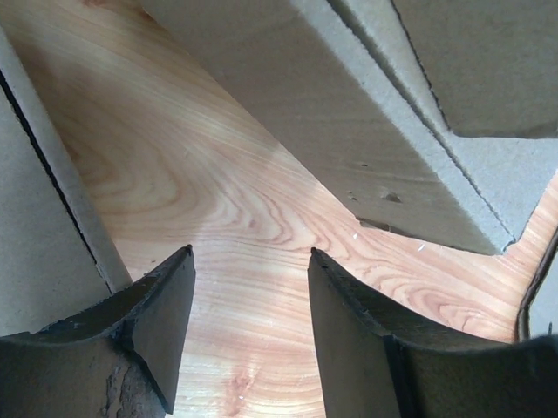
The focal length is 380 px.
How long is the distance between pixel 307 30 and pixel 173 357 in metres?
0.098

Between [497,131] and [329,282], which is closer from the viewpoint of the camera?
[497,131]

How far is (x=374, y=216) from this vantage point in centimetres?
13.5

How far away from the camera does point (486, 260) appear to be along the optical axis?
321mm

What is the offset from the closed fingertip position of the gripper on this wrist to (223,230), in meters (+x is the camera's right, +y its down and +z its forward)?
(-0.018, -0.008, 0.048)

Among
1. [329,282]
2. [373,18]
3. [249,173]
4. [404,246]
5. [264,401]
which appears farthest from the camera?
[404,246]

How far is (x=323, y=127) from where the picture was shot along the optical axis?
3.94 inches

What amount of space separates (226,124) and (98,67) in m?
0.063

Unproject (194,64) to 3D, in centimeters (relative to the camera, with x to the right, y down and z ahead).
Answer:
(-4.0, -6.8, 17.6)

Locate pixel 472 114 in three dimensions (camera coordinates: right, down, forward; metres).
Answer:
(0.038, -0.018, 0.076)

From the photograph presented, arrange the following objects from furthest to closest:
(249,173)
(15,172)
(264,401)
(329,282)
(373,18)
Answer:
(264,401), (249,173), (15,172), (329,282), (373,18)

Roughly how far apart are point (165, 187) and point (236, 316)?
0.083 m

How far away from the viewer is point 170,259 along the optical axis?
0.123 metres

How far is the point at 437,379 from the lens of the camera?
0.050 meters

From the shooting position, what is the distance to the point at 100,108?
158 millimetres

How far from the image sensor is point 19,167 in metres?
0.144

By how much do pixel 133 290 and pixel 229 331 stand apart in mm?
121

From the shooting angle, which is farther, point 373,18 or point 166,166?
point 166,166

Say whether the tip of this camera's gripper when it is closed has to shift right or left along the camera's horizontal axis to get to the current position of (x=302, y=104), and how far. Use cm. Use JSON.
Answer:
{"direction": "right", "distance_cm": 1.7}

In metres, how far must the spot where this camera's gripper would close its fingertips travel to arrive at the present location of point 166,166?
0.064

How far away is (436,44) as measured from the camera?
0.070 meters

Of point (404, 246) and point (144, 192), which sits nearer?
point (144, 192)

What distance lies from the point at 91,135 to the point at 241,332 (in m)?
0.130

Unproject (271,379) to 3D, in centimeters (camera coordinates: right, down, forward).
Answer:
(-0.5, 10.3, 22.7)

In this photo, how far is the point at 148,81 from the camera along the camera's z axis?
167mm

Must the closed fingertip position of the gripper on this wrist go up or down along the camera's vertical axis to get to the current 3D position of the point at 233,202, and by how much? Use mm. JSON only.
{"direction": "up", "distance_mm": 22}

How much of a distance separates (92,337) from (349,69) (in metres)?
0.068
